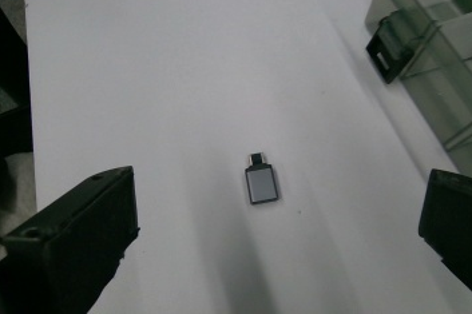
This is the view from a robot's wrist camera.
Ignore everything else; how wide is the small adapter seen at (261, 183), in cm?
1.4cm.

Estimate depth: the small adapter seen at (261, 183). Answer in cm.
14.8cm.

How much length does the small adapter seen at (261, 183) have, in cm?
2.6cm.

